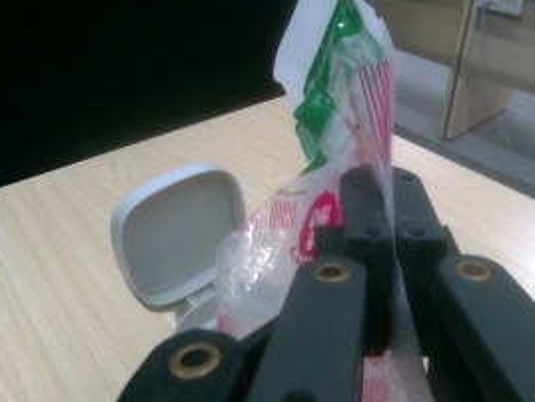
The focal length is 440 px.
To fit around the white lid at 178,215, the fingers should spread 0.07 metres.
The white lid at 178,215 has a depth from the camera of 0.23 metres.
